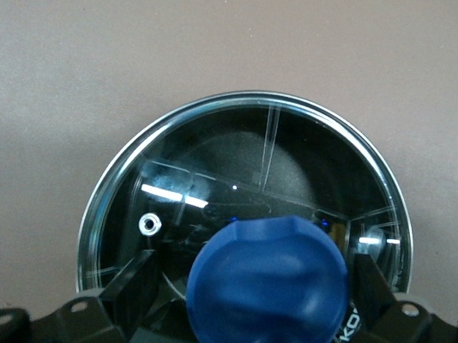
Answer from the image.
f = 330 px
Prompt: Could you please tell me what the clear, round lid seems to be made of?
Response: Clear glass

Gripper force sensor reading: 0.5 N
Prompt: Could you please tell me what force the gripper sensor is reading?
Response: The gripper force sensor is reading 0.5 N.

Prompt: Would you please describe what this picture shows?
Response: A round, see-through lid with a blue knob sits on a plain brownish-grey surface, with dark gripper fingers reaching in from the bottom edge.

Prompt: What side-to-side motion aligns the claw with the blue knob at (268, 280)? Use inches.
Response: Right: 0.3 inches

